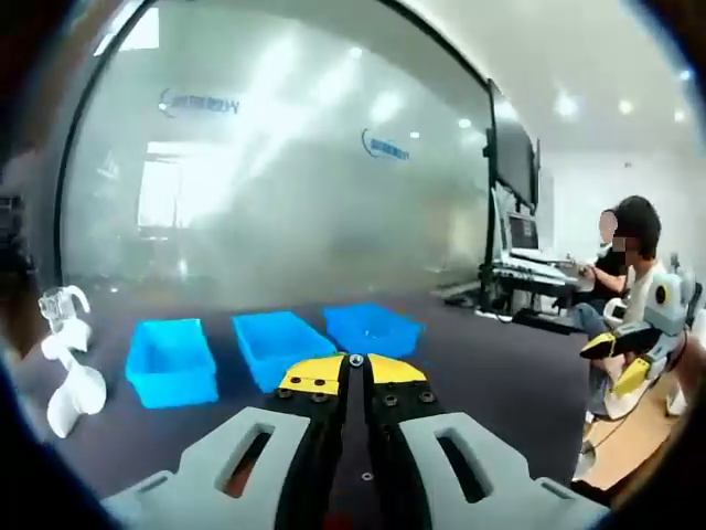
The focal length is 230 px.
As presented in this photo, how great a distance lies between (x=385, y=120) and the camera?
0.768 meters

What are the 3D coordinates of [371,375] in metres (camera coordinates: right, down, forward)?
(0.005, 0.049, 0.085)

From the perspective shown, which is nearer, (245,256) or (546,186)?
(245,256)

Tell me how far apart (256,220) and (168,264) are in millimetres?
262

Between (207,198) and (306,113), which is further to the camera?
(306,113)

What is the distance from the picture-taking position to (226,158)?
479mm

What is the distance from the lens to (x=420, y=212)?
3.087ft

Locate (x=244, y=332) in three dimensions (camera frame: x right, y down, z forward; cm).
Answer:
(-19.6, 13.4, 34.7)

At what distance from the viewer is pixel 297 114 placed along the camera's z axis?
1.867ft

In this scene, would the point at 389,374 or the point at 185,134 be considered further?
the point at 185,134

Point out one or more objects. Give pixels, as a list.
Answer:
- small fastener (356, 360)
- frosted glass wall (287, 188)

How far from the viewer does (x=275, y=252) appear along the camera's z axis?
0.600 metres

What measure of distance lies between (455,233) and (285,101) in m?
0.974

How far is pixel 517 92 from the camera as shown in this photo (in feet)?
4.662

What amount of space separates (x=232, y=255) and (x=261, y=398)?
398 mm

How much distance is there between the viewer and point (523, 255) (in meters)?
1.058

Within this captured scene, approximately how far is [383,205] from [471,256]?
2.535 ft

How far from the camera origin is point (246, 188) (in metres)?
0.527
